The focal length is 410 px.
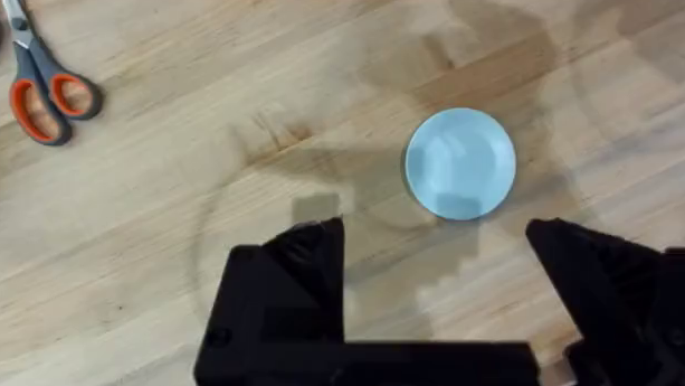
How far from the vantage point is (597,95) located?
0.434 metres

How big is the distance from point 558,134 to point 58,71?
0.509m

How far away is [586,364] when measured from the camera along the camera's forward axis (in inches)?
16.74

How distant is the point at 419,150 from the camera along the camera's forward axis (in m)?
0.419

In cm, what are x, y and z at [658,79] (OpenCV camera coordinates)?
(34.0, -12.1, 43.7)

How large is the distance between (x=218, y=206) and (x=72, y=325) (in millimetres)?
189

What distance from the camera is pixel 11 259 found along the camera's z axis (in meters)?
0.407

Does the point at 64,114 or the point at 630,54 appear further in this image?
the point at 630,54

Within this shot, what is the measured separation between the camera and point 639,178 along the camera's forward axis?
17.21 inches

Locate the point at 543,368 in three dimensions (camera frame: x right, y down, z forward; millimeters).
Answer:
(216, 189, 433)

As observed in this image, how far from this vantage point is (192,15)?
41.4 cm

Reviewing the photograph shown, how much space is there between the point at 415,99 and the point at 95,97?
0.318 metres

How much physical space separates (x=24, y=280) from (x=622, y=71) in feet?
2.153

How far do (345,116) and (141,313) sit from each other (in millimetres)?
289

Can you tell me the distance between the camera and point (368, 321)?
424mm

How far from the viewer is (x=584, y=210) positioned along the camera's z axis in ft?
1.425

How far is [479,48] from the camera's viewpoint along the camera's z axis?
0.428m

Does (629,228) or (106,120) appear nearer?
(106,120)

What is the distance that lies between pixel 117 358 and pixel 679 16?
0.690m

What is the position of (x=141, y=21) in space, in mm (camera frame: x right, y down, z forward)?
(-202, -171, 412)
